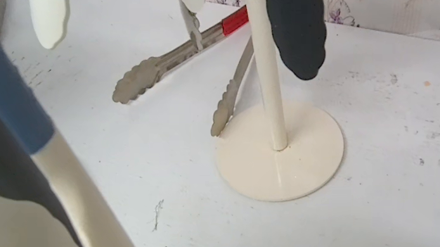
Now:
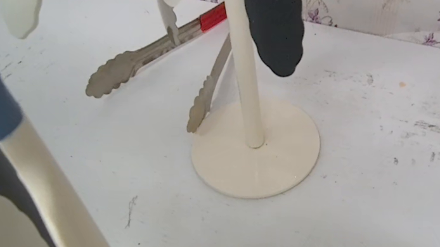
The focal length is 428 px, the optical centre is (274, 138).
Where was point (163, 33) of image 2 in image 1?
[186, 38]
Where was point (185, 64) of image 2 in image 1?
[208, 68]
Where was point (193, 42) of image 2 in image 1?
[215, 46]
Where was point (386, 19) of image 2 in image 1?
[409, 17]
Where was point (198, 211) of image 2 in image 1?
[223, 215]
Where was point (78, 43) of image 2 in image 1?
[105, 50]
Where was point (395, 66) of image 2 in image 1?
[420, 65]
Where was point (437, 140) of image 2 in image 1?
out of view
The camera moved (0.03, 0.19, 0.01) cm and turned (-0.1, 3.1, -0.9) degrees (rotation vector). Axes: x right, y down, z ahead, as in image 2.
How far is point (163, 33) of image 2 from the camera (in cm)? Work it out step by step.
Match in image 1: (186, 38)
Lens distortion: small, but non-square pixels can throw off triangulation
Depth ~ 62.1 cm
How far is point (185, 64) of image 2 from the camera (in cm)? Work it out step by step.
Match in image 1: (208, 68)
Lens distortion: small, but non-square pixels can throw off triangulation
Depth ~ 57.1 cm
